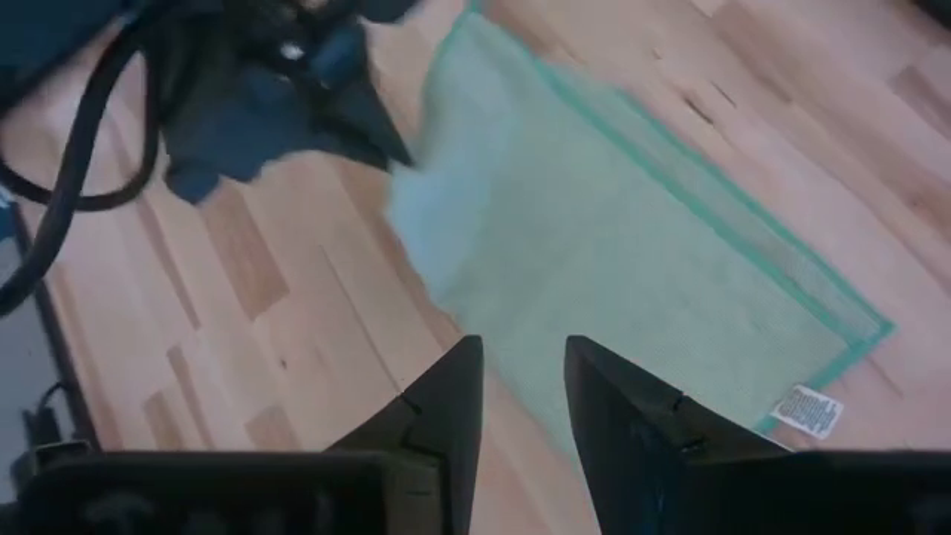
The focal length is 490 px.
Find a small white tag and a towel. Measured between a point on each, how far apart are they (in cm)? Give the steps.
Small white tag: pixel (810, 409), depth ≈ 29.6 cm
Towel: pixel (639, 237), depth ≈ 34.2 cm
Gap in the image plane ≈ 14.3 cm
Depth gap = 34.2 − 29.6 = 4.6 cm
Straight-line distance = √(gap in the image plane² + depth gap²) = √(14.3² + 4.6²) = 15.0 cm
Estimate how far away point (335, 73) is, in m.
0.239
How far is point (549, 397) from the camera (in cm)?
33.9
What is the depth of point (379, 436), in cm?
6.2
